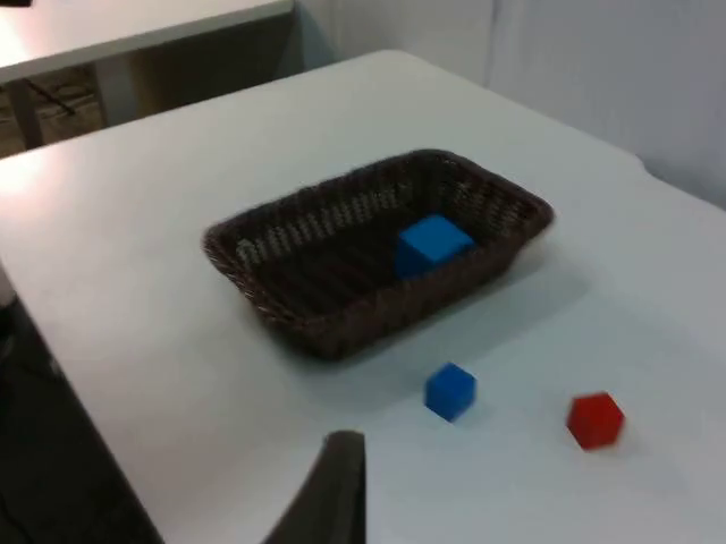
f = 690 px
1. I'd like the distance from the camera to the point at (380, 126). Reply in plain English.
I'd say 932 mm.
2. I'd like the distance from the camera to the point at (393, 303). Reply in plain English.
549 mm or so.
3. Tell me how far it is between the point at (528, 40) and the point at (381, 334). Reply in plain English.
I'd say 541 mm.
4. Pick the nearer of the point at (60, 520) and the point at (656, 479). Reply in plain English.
The point at (656, 479) is closest.
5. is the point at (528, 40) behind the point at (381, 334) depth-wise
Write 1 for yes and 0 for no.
1
